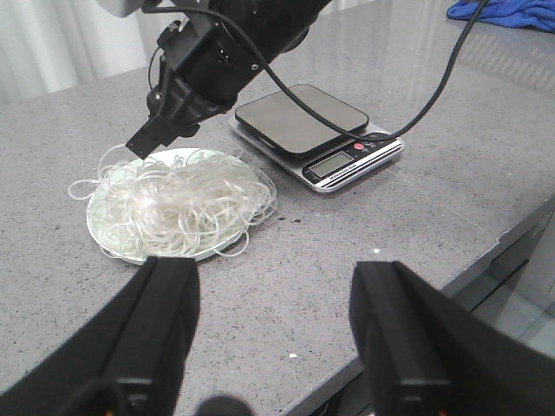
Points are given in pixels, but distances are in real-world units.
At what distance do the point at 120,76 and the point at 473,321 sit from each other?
0.778 metres

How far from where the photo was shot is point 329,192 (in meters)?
0.492

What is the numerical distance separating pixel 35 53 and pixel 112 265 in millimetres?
452

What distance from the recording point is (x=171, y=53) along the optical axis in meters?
0.329

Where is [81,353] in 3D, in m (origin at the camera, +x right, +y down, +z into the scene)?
(-0.034, 0.028, 0.074)

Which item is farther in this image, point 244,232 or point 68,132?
point 68,132

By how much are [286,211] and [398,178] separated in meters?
0.144

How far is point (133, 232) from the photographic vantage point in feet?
1.274

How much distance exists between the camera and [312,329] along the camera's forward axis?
35.7cm

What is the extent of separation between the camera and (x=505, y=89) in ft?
2.218

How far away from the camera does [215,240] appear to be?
0.400 m

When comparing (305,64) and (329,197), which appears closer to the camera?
(329,197)

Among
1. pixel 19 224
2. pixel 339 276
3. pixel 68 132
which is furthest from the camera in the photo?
pixel 68 132

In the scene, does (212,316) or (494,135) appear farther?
(494,135)

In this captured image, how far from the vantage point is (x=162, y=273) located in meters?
0.101

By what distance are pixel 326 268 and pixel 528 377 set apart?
1.130 ft

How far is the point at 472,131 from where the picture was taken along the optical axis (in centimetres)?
58.7

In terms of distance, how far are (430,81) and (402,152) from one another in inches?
8.69

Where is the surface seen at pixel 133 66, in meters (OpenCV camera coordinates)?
(-0.262, -0.222, 0.776)

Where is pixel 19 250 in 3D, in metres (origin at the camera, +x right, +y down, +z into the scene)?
(-0.264, 0.063, 0.438)

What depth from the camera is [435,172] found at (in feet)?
1.697

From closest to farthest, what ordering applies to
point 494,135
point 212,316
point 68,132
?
point 212,316 → point 494,135 → point 68,132

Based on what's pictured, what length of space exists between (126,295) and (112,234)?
352mm
